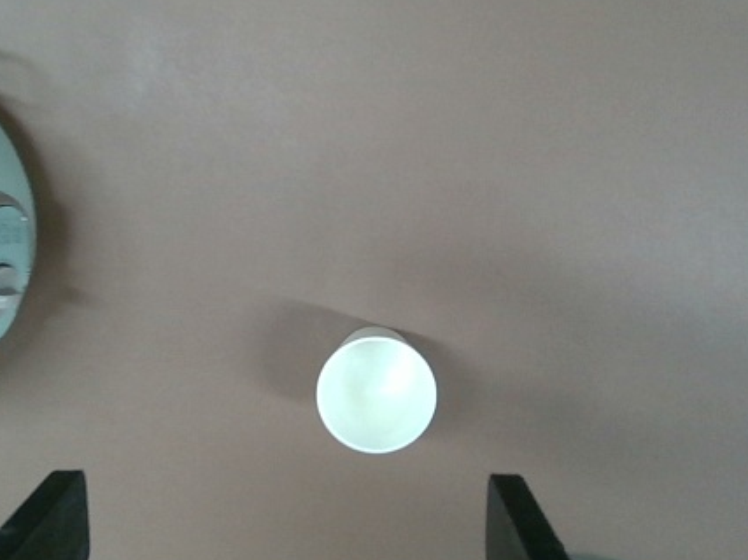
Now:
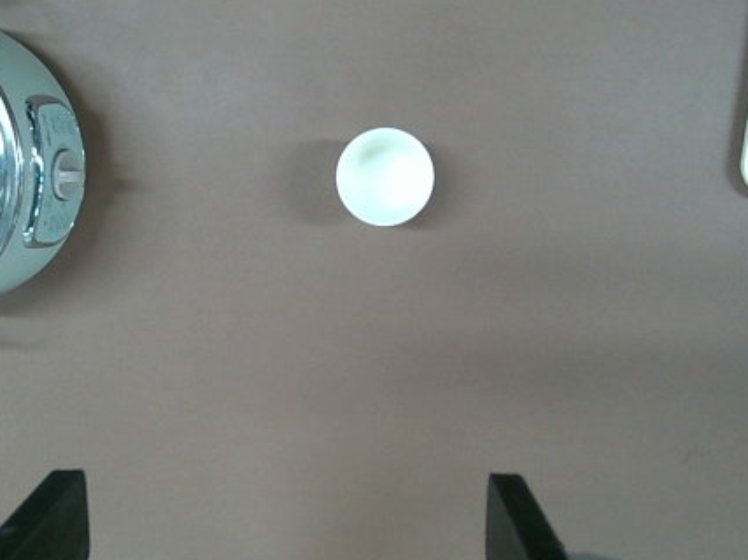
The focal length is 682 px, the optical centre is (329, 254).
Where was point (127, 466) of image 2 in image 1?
out of view
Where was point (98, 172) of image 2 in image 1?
[48, 274]
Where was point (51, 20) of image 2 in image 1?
[37, 86]
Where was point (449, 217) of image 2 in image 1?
[441, 428]
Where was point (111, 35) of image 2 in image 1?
[101, 122]
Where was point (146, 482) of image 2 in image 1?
out of view
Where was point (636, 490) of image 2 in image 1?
out of view
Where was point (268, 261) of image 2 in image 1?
[220, 424]
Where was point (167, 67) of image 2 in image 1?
[157, 175]
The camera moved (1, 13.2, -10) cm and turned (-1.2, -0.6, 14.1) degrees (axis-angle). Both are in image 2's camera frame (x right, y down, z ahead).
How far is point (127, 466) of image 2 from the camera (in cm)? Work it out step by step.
Same point in image 1: out of view, so can't triangulate
Estimated depth ~ 66.6 cm
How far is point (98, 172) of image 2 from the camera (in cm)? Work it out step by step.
Same point in image 1: (48, 274)
Lens distortion: small
Without the rotation = (48, 274) rotated by (1.2, 0.6, -14.1) degrees = (68, 326)
Disparity in y = 326 - 172 = 154 px
Pixels from centre = 326 - 254 = 72 px
Depth = (focal length * move down - pixels from centre * move ahead) / disparity = (682 * 13.2 - 72 * (-10)) / 154 = (9002.4 - (-720)) / 154 = 9722.4 / 154 = 63.1 cm
